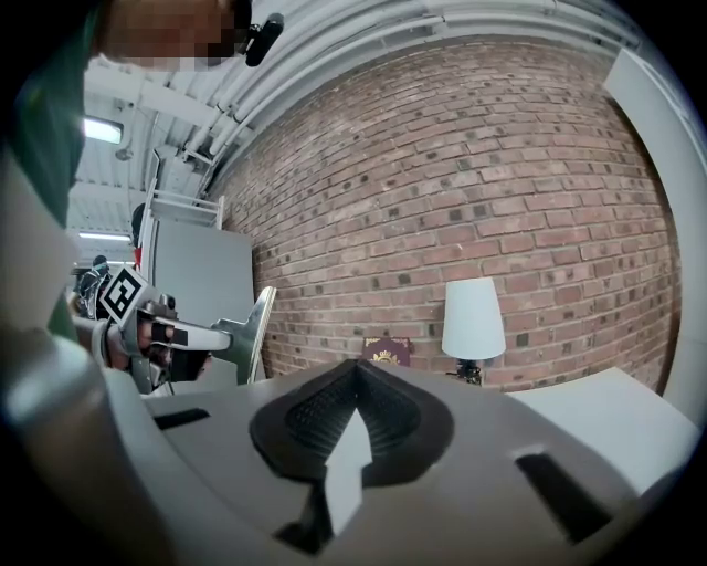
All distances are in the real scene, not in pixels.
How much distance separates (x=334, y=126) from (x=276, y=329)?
1149 millimetres

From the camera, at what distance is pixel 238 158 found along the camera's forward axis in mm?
1267

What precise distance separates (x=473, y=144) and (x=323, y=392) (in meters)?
0.76

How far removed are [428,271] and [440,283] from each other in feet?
0.18

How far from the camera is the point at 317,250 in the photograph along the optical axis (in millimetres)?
721

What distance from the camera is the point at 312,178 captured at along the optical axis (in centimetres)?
75.0

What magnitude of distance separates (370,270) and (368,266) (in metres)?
0.02

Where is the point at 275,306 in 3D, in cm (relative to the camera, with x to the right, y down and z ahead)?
(-43.2, 16.4, 86.6)

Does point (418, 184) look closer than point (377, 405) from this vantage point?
No

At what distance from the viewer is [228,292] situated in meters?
0.72

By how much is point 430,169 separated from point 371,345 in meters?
0.64

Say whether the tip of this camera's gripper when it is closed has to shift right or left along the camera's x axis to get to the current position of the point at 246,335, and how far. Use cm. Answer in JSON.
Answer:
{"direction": "left", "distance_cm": 14.3}

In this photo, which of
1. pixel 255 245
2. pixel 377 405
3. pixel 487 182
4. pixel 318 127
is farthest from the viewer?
pixel 255 245

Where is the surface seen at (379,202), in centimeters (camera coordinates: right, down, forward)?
(9.6, -27.7, 58.7)

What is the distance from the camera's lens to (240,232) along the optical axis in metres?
1.09

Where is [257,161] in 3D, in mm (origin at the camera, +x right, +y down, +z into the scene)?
(-746, -899, 1042)

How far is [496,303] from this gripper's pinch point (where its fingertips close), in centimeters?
38.7

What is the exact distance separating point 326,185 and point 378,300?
561 mm

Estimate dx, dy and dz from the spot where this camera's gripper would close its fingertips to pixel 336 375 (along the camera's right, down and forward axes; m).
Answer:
(-0.002, -0.003, -0.028)

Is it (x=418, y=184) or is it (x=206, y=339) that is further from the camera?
(x=418, y=184)

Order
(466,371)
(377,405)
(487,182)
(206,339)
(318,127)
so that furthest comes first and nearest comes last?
(318,127) > (487,182) > (466,371) > (206,339) > (377,405)

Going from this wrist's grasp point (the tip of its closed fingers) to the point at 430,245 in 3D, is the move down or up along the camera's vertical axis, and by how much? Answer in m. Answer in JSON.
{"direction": "up", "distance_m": 0.154}

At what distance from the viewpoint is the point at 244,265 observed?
82.7cm

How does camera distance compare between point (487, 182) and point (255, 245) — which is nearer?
point (487, 182)

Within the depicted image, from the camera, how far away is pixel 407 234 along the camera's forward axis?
541 millimetres

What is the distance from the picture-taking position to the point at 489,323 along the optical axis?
29.7 centimetres

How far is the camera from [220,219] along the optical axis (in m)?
1.13
